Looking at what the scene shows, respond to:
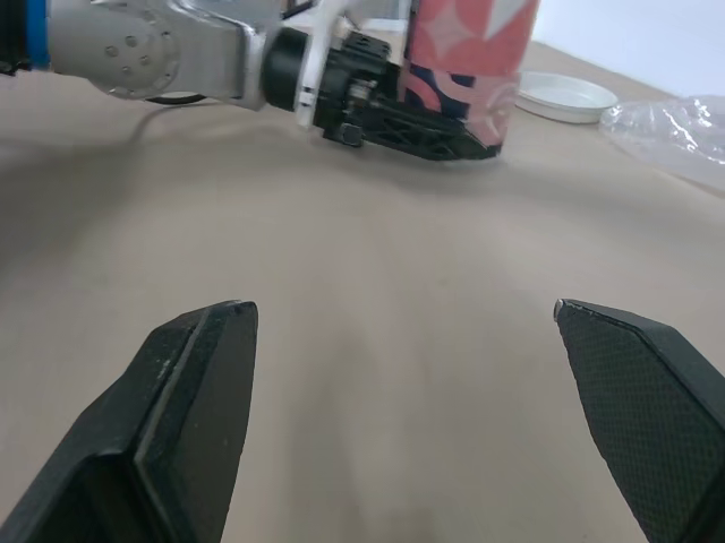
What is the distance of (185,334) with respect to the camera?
2.85 inches

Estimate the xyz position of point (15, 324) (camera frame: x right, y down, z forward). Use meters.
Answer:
(-0.125, 0.018, 0.156)

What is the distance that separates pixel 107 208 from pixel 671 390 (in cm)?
23.5

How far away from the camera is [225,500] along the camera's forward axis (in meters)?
0.073

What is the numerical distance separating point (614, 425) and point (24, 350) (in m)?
0.174

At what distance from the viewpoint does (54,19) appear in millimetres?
224

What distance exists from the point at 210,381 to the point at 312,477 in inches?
2.82

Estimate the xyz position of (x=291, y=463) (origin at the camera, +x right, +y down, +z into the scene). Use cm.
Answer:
(-2.1, 5.5, 12.7)

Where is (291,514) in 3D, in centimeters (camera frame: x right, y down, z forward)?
(-1.9, 6.4, 11.6)

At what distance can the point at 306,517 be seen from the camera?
0.380 feet

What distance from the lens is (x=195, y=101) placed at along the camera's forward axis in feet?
1.092

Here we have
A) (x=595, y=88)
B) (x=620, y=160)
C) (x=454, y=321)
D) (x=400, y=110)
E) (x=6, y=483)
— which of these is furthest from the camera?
(x=595, y=88)

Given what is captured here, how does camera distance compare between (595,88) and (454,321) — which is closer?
(454,321)

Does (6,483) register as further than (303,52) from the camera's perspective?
No

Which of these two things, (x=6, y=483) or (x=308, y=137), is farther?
(x=308, y=137)

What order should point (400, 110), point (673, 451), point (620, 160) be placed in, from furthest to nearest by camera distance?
point (620, 160)
point (400, 110)
point (673, 451)

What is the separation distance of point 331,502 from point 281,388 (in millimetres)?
41

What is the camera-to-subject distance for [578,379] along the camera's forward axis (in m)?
0.092

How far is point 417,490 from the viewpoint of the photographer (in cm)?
12.6

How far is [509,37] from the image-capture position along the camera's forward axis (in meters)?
0.238

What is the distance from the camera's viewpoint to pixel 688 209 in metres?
0.294

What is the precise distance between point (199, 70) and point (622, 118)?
1.163 feet
